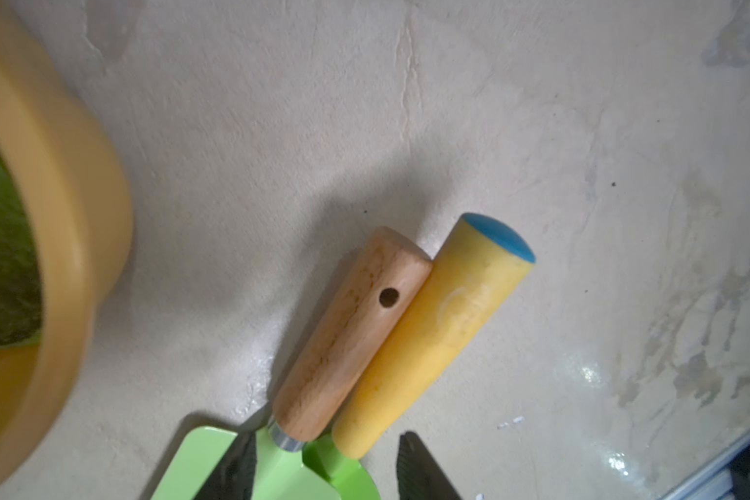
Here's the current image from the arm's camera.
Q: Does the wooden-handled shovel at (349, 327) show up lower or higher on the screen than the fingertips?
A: higher
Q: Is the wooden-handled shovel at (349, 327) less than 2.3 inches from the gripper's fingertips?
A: yep
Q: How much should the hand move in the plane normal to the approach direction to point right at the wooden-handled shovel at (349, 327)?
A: right 0.2 inches, then up 0.9 inches
